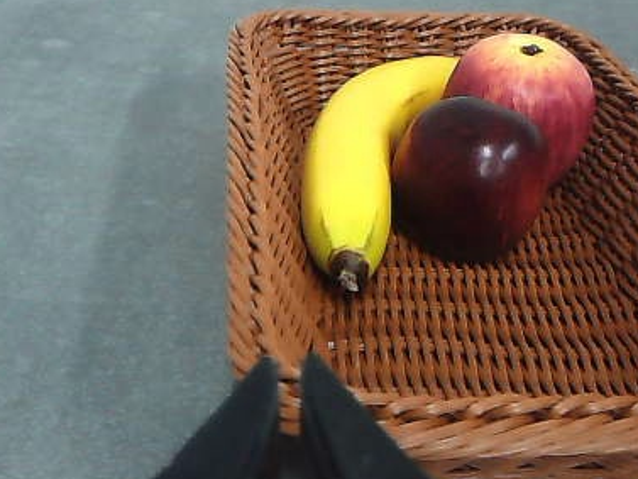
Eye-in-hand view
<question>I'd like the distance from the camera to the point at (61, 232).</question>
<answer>The camera is 34.3 centimetres from the point at (61, 232).</answer>
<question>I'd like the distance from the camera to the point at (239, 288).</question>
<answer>The camera is 22.9 centimetres from the point at (239, 288).</answer>
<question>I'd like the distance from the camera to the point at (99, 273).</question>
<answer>The camera is 32.2 centimetres from the point at (99, 273).</answer>
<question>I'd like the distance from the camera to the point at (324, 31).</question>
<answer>The camera is 41.7 centimetres from the point at (324, 31).</answer>
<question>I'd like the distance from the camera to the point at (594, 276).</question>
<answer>The camera is 33.0 centimetres from the point at (594, 276).</answer>
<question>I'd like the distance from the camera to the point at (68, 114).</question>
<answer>The camera is 43.5 centimetres from the point at (68, 114).</answer>
